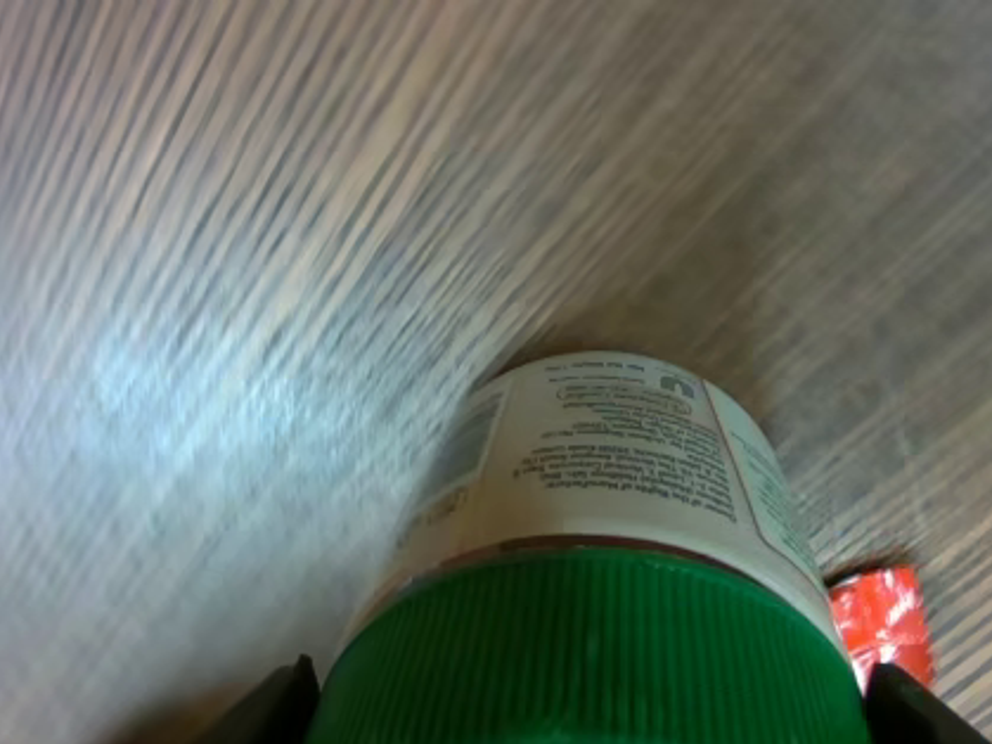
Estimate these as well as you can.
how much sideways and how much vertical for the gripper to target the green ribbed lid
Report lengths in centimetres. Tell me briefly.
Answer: Slide 0.0 cm to the left and 2.4 cm up.
